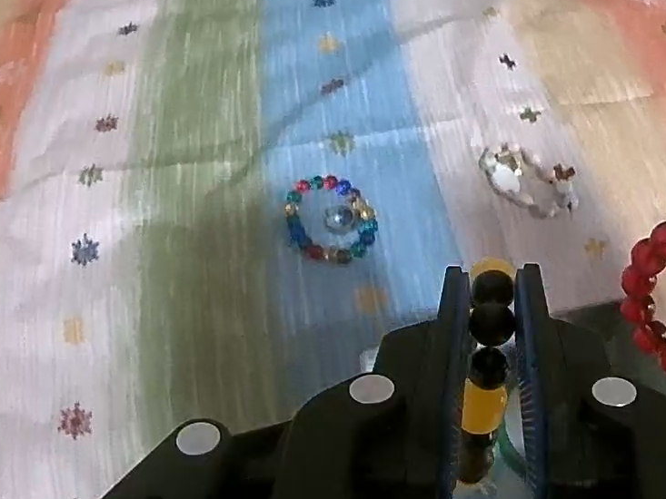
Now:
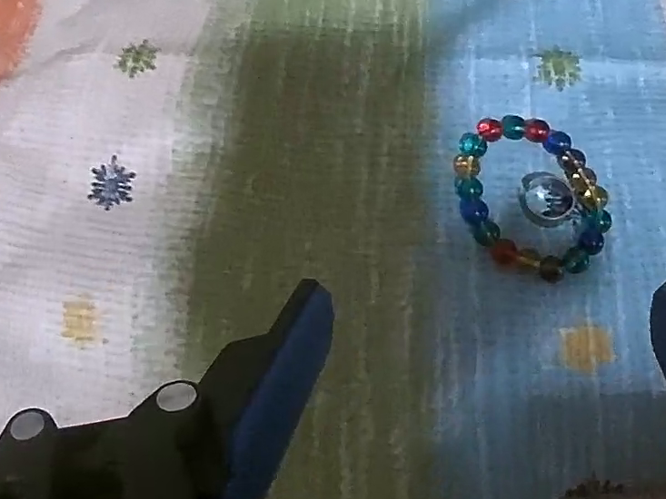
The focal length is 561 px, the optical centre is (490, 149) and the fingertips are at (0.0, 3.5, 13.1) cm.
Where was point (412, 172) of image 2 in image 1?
[260, 218]
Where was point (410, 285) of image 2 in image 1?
[263, 279]
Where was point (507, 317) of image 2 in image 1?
[321, 288]
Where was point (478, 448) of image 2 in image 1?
[312, 365]
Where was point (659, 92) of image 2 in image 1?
[409, 146]
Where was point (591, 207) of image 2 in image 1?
[366, 219]
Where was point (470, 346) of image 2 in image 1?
[300, 307]
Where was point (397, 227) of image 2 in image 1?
[254, 249]
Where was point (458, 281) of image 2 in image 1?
[291, 272]
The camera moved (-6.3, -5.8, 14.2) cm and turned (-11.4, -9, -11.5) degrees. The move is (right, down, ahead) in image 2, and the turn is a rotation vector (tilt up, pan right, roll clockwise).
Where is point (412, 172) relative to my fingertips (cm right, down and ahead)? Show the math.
Same point in image 1: (260, 218)
Lens distortion: significant, but it mostly cancels in the depth
Without the rotation = (260, 218) rotated by (11.4, 9, 11.5) degrees = (359, 69)
Disparity in y = 69 - 172 = -103 px
Pixels from centre = 69 - 149 = -80 px
Depth = (focal length * move down - pixels from centre * move ahead) / disparity = (561 * (-5.8) - (-80) * 14.2) / (-103) = (-3253.8 - (-1136)) / (-103) = -2117.8 / (-103) = 20.6 cm
Right of the camera = (x - centre x) * depth / focal length = (412 - 490) * 20.6 / 561 = -2.9 cm
Down from the camera = (y - centre y) * depth / focal length = (172 - 149) * 20.6 / 561 = 0.8 cm
From the fingertips = (right, down, depth) - fingertips = (-2.9, 0.8, 20.6) - (0.0, 3.5, 13.1) = (-2.9, -2.7, 7.5) cm
Is that point where the fingertips would close? no
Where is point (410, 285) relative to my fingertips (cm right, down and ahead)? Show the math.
Same point in image 1: (263, 279)
Lens distortion: significant, but it mostly cancels in the depth
Without the rotation = (263, 279) rotated by (11.4, 9, 11.5) degrees = (354, 126)
Disparity in y = 126 - 285 = -159 px
Pixels from centre = 126 - 149 = -23 px
Depth = (focal length * move down - pixels from centre * move ahead) / disparity = (561 * (-5.8) - (-23) * 14.2) / (-159) = (-3253.8 - (-326.6)) / (-159) = -2927.2 / (-159) = 18.4 cm
Right of the camera ~ -2.7 cm
Down from the camera ~ 4.6 cm
From the fingertips = (right, down, depth) - fingertips = (-2.7, 4.6, 18.4) - (0.0, 3.5, 13.1) = (-2.7, 1.1, 5.3) cm
Is that point where the fingertips would close? no
